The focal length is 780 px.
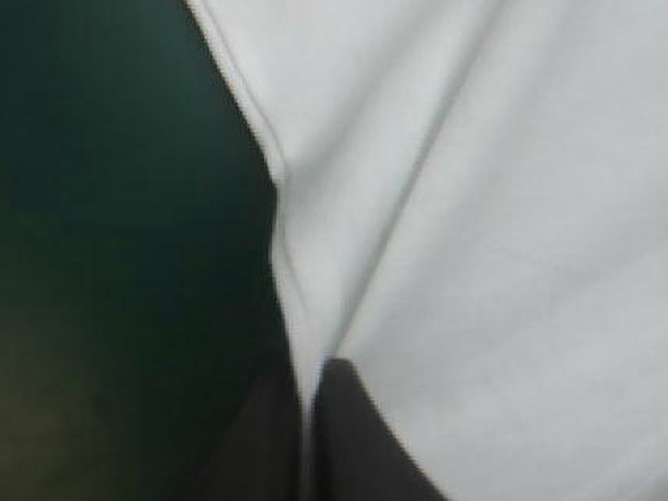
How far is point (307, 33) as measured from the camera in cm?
18.5

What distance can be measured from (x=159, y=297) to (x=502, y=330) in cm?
8.2

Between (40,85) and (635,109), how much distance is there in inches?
5.68

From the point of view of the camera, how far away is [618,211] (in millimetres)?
192

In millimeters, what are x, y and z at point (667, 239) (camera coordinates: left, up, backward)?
(-82, 3, -196)

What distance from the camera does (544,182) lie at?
0.615 ft

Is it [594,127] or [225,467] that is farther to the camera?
[594,127]

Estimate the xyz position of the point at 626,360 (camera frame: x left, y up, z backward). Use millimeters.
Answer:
(-69, -26, -191)

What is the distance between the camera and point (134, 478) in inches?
7.48

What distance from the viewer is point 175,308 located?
0.617ft

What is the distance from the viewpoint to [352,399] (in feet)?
0.34

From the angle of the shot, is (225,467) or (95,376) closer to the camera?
(225,467)

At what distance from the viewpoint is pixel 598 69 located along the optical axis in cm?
19.2

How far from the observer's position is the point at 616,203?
0.19 meters

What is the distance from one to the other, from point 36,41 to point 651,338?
0.16m

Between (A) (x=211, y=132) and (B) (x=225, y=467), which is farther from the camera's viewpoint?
(A) (x=211, y=132)

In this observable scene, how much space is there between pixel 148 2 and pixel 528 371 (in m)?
0.13

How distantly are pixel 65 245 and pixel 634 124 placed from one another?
141 mm

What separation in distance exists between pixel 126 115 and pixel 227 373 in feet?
0.22

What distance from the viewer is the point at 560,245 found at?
0.19m

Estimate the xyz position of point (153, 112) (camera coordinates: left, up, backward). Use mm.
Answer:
(43, 33, -184)
